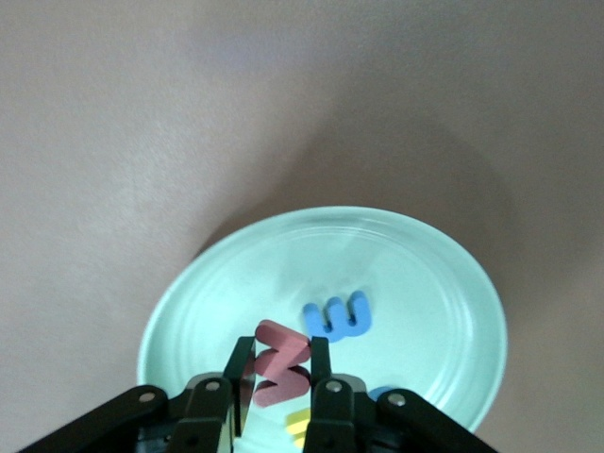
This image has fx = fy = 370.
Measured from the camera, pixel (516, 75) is 18.1 cm away.
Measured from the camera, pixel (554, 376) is 25.0 cm away.
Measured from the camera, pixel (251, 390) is 15.2 cm away.
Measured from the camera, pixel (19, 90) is 16.1 cm away.
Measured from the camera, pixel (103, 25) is 15.6 cm away.
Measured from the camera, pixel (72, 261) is 18.9 cm away.
